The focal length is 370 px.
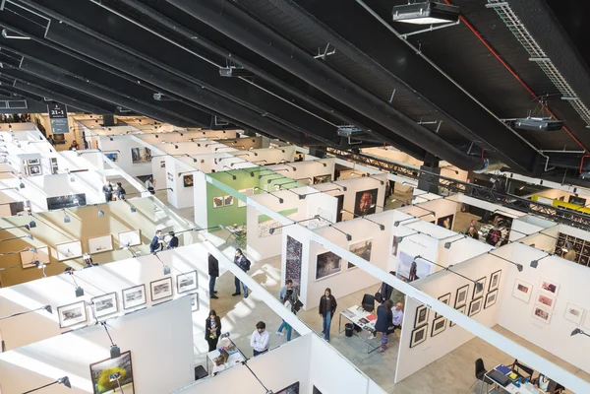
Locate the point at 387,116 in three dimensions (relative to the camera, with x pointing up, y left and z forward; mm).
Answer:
(1688, -1958, 7812)

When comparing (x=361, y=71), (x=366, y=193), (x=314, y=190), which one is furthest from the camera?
(x=366, y=193)

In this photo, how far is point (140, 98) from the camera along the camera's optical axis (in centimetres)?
1358

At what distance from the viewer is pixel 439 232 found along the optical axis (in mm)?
8602

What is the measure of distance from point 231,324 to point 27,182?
25.5ft

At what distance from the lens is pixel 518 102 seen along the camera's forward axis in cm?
671

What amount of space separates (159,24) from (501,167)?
31.1 feet

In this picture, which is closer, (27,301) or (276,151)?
(27,301)

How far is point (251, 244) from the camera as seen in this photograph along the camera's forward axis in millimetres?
10523

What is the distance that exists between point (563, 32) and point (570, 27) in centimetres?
31

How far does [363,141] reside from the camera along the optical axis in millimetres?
14148

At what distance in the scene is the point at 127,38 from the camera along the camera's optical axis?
7637 millimetres

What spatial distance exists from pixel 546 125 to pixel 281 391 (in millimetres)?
5748

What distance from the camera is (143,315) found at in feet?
17.6

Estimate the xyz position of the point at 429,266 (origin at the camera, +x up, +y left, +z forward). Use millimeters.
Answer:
(-1596, -3091, 8539)

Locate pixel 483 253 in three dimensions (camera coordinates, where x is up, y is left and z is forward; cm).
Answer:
(-110, -367, 723)

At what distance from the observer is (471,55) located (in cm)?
551

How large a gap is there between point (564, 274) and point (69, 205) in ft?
42.7

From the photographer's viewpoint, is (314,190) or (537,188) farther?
(537,188)

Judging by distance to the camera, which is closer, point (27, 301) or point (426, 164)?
point (27, 301)

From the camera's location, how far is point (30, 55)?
9672 mm

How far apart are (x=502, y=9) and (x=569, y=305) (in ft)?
19.5

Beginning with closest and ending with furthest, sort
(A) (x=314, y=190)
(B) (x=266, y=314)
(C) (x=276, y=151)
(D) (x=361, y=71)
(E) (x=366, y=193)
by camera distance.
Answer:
(D) (x=361, y=71) → (B) (x=266, y=314) → (A) (x=314, y=190) → (E) (x=366, y=193) → (C) (x=276, y=151)
